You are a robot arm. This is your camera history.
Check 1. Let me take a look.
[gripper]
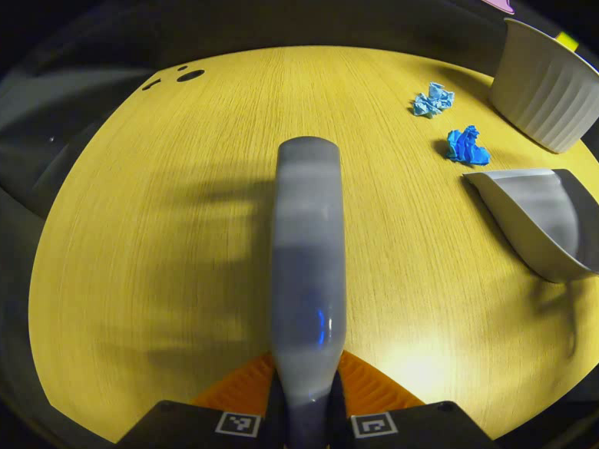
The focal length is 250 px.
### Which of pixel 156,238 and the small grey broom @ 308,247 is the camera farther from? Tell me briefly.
Looks like pixel 156,238.

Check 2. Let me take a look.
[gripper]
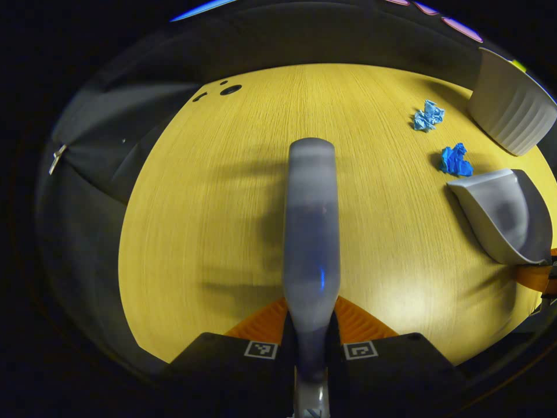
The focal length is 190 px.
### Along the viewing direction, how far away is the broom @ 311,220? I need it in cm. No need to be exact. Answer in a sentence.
Its depth is about 11 centimetres.

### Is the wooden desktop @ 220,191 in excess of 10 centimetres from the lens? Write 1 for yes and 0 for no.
1

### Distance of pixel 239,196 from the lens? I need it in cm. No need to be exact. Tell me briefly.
21 centimetres from the camera.

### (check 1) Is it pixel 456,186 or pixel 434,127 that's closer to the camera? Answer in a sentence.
The nearer one is pixel 456,186.

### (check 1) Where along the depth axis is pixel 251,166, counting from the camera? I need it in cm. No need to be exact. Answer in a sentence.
That's 22 centimetres.

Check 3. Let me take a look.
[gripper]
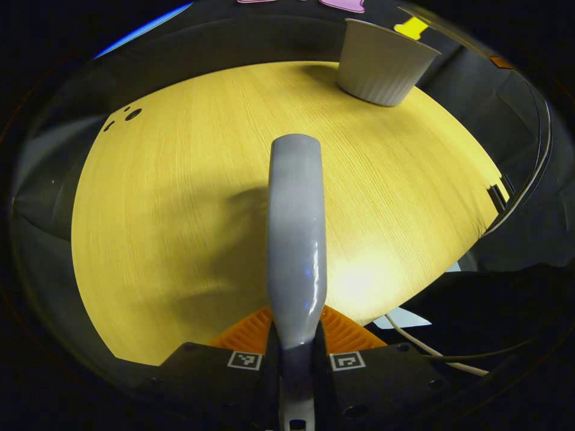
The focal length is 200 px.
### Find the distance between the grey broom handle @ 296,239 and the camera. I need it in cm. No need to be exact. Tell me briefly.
Maybe 10 centimetres.

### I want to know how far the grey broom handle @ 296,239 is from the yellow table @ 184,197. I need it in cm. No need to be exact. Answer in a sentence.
The distance is about 16 centimetres.

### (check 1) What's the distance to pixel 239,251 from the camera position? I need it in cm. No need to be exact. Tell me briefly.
About 18 centimetres.

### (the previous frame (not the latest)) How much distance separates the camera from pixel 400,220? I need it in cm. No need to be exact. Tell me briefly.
Roughly 16 centimetres from the viewpoint.

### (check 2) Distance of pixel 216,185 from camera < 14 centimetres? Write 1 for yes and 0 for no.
0

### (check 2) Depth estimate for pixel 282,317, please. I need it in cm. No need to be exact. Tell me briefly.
10 centimetres or so.

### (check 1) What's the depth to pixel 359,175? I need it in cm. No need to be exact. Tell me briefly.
Depth: 21 centimetres.

